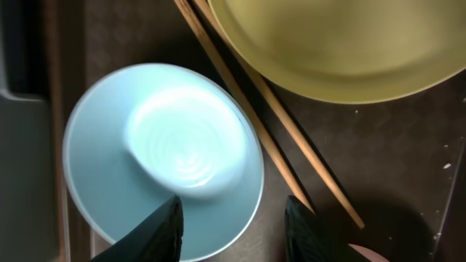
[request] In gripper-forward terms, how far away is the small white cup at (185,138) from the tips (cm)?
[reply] Around 8.7 centimetres forward.
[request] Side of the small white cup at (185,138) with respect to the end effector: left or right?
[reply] Left, judging by the image.
